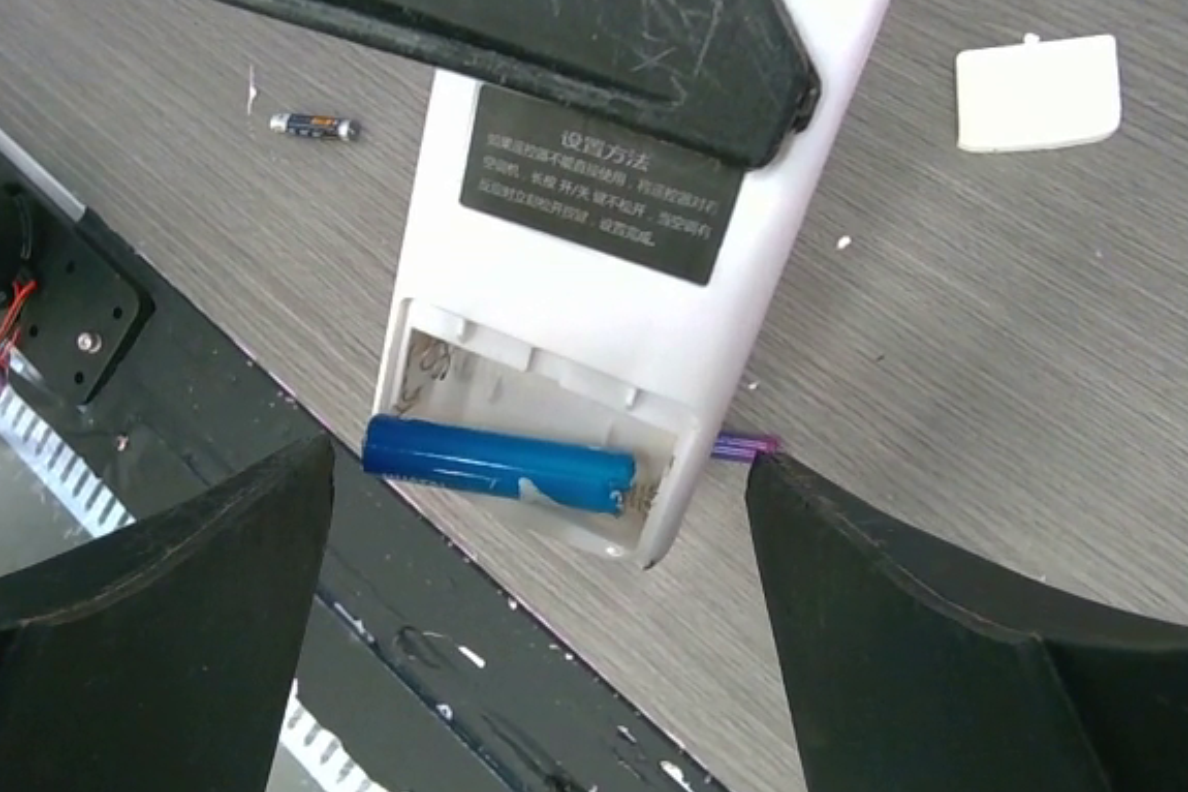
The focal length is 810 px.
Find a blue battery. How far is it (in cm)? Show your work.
Position in the image: (459, 458)
Opposite edges: (364, 442), (633, 486)
Span in the image = √((633 − 364)² + (486 − 442)²) = 273 px
True span ≈ 4.2 cm
Distance from the camera = focal length × true span / span in the image = 810 × 4.2 / 273 = 12.5 cm
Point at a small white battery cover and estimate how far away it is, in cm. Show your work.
Position in the image: (1029, 96)
Opposite edges: (1036, 37), (1041, 147)
Span in the image = √((1041 − 1036)² + (147 − 37)²) = 110 px
True span ≈ 3.8 cm
Distance from the camera = focal length × true span / span in the image = 810 × 3.8 / 110 = 28.0 cm
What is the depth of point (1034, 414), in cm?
27.5
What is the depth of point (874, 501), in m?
0.291
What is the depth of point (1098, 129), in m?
0.268
